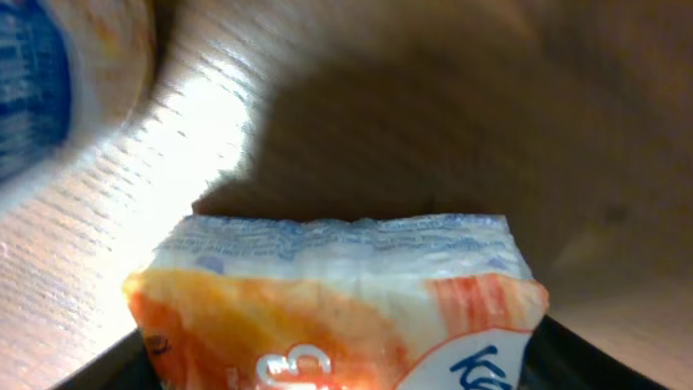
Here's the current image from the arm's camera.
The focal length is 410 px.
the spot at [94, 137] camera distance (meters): 0.065
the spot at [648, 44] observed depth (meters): 0.071
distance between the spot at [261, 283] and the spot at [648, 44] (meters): 0.077
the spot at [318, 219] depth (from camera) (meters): 0.091
